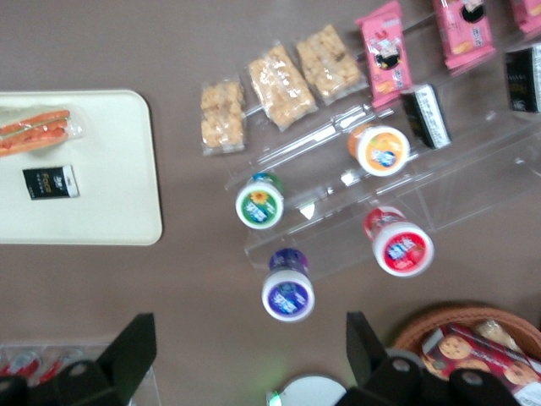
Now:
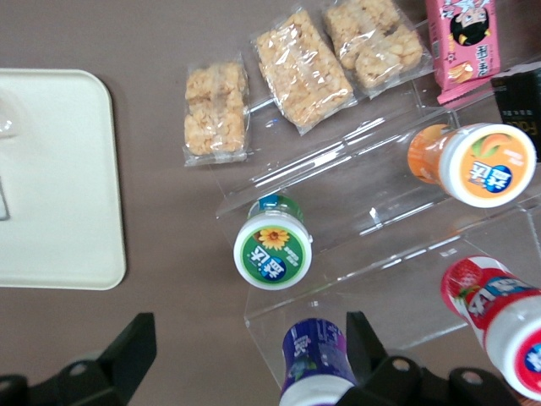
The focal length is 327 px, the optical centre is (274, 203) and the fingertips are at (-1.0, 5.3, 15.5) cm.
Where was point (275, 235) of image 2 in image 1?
[260, 195]
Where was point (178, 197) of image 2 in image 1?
[198, 177]
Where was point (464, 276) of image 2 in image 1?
[374, 217]
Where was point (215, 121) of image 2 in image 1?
[223, 124]
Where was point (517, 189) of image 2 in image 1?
[399, 164]
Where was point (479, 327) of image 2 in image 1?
[373, 242]
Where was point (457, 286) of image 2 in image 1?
[370, 223]
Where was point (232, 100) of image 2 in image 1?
[233, 108]
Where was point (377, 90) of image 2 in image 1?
[330, 100]
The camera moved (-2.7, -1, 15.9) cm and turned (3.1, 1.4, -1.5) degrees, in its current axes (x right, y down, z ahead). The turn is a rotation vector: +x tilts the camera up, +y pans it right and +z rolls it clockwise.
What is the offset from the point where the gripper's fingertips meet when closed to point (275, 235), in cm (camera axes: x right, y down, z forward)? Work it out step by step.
In image 1: (260, 195)
Lens distortion: small
Without the rotation = (260, 195) rotated by (-3.1, -1.4, 1.5) degrees = (252, 212)
Shift in x = 252 − 275 = -23 px
Pixels from centre = 252 − 274 = -22 px
Depth = (focal length × move right − pixels from centre × move ahead) / shift = (327 × (-2.7) − (-22) × 15.9) / (-23) = (-882.9 − (-349.8)) / (-23) = -533.1 / (-23) = 23.2 cm
Right of the camera = (x − centre x) × depth / focal length = (275 − 274) × 23.2 / 327 = 0.1 cm
Down from the camera = (y − centre y) × depth / focal length = (235 − 203) × 23.2 / 327 = 2.3 cm
From the fingertips = (right, down, depth) − fingertips = (0.1, 2.3, 23.2) − (-1.0, 5.3, 15.5) = (1.1, -3.0, 7.7) cm
Is that point where the fingertips would close? no
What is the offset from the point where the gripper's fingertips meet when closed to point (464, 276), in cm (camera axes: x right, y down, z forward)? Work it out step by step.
In image 1: (374, 217)
Lens distortion: small
Without the rotation = (374, 217) rotated by (-3.1, -1.4, 1.5) degrees = (365, 237)
Shift in x = 365 − 464 = -99 px
Pixels from centre = 365 − 274 = 91 px
Depth = (focal length × move right − pixels from centre × move ahead) / shift = (327 × (-2.7) − 91 × 15.9) / (-99) = (-882.9 − 1446.9) / (-99) = -2329.8 / (-99) = 23.5 cm
Right of the camera ≈ 13.8 cm
Down from the camera ≈ 5.3 cm
From the fingertips = (right, down, depth) − fingertips = (13.8, 5.3, 23.5) − (-1.0, 5.3, 15.5) = (14.8, 0.0, 8.0) cm
Is that point where the fingertips would close? no
